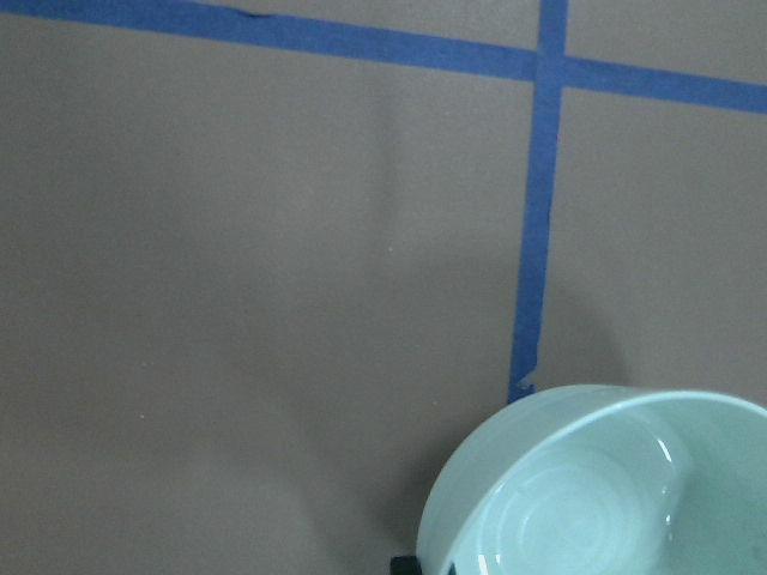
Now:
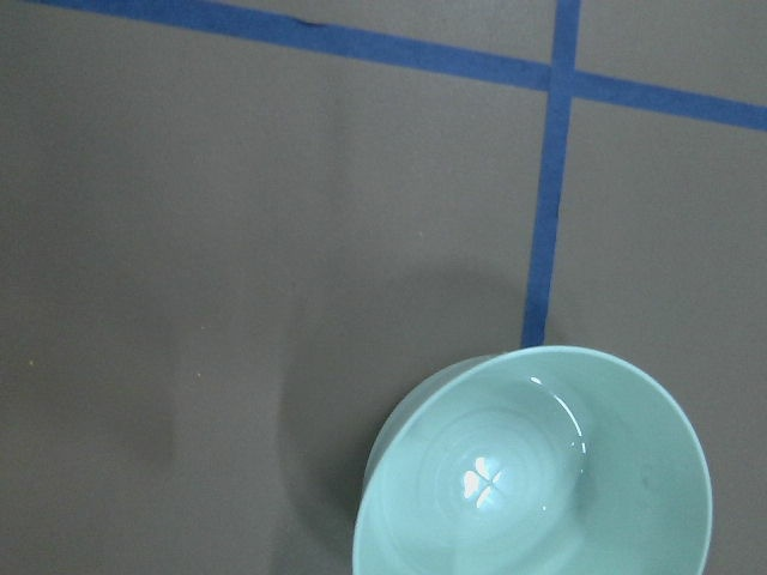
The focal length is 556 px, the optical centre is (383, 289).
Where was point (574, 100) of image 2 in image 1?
[565, 89]
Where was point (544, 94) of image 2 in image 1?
[530, 84]
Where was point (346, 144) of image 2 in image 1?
[302, 150]
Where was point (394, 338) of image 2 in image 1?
[365, 368]
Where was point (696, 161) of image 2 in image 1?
[710, 154]
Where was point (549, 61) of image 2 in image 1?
[535, 47]
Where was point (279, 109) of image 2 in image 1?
[223, 114]
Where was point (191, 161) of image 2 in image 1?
[124, 176]
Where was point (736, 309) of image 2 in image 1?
[760, 322]
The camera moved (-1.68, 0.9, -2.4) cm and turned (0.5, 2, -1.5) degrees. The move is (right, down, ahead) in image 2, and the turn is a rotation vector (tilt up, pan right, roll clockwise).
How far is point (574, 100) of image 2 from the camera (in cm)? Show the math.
Same point in image 1: (565, 89)
Lens distortion: small
With the camera's turn undone = (565, 89) rotated by (-0.5, -2, 1.5) degrees = (548, 101)
Shift in x = 548 - 574 = -26 px
Pixels from centre = 548 - 383 = 165 px
Depth = (focal length * move right - pixels from centre * move ahead) / shift = (556 * (-1.68) - 165 * (-2.4)) / (-26) = (-934.08 - (-396)) / (-26) = -538.08 / (-26) = 20.7 cm
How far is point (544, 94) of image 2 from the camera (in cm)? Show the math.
Same point in image 1: (530, 84)
Lens distortion: small
With the camera's turn undone = (530, 84) rotated by (-0.5, -2, 1.5) degrees = (514, 95)
Shift in x = 514 - 544 = -30 px
Pixels from centre = 514 - 383 = 131 px
Depth = (focal length * move right - pixels from centre * move ahead) / shift = (556 * (-1.68) - 131 * (-2.4)) / (-30) = (-934.08 - (-314.4)) / (-30) = -619.68 / (-30) = 20.7 cm
